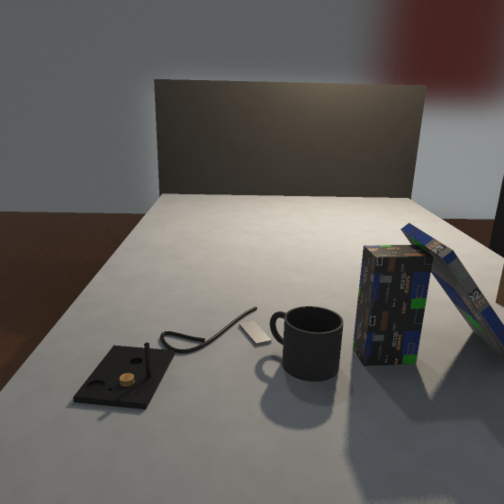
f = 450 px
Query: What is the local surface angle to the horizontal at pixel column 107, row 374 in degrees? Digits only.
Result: 0
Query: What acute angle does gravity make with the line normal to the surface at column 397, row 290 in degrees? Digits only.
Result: 90
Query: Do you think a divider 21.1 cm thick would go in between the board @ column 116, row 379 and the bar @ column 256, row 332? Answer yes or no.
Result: No
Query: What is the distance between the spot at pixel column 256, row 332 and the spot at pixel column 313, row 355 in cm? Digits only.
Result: 15.3
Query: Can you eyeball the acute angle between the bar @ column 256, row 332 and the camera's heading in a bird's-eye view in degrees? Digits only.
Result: 24
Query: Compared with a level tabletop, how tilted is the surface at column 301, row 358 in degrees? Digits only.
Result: 90
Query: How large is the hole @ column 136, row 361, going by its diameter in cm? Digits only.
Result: 1.9
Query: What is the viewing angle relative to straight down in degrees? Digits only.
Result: 71
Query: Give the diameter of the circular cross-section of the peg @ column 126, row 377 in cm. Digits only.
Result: 1.9
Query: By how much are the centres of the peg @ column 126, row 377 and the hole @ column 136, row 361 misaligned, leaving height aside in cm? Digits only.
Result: 5.2
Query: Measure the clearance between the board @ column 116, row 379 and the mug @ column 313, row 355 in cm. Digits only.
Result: 15.2
